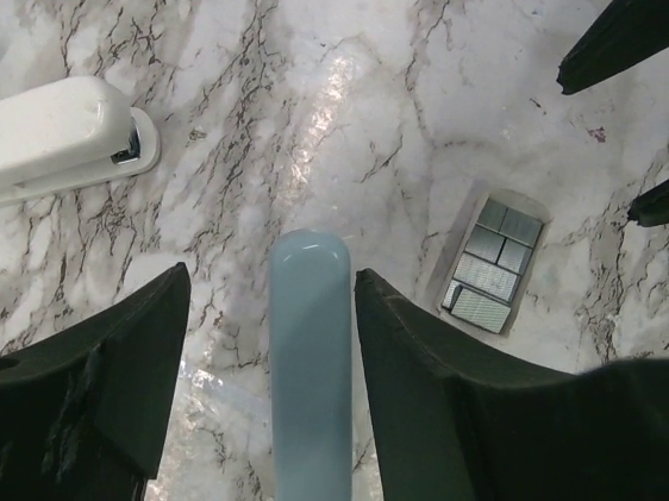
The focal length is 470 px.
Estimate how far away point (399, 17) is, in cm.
21.9
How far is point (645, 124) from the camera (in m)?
0.210
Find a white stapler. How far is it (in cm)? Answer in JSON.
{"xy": [27, 156], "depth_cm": 16.8}
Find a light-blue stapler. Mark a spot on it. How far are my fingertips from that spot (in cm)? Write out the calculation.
Where the fingertips would meet: at (271, 279), depth ≈ 14.9 cm
Light-blue stapler: at (308, 382), depth ≈ 14.8 cm
Forward = object depth - fingertip depth = 14.8 - 14.9 = -0.1 cm
Right of the fingertips ≈ 1.2 cm
Down from the fingertips ≈ 3.3 cm
Distance = √(forward² + right² + down²) = √((-0.1)² + 1.2² + 3.3²) = 3.5 cm
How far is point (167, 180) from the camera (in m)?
0.213
